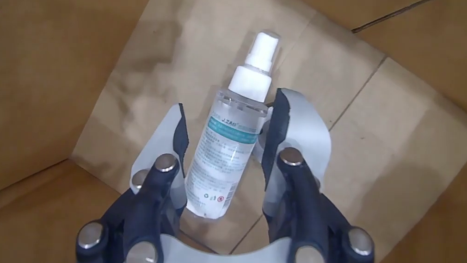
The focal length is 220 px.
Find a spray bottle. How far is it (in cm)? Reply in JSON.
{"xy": [237, 111], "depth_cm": 13.9}
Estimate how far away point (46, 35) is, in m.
0.111
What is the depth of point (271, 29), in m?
0.164
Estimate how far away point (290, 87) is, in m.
0.170
